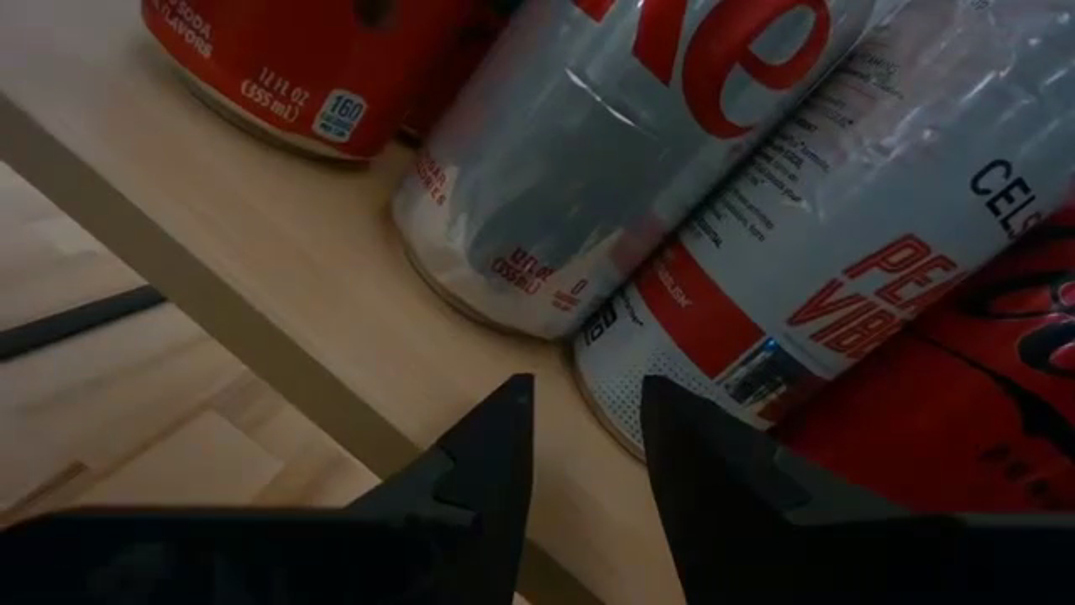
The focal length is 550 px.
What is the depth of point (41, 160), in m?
0.095
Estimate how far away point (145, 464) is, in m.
0.192
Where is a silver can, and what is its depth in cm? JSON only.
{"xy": [912, 168], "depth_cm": 9.9}
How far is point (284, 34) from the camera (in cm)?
11.4
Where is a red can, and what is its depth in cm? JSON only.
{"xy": [311, 68], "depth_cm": 11.9}
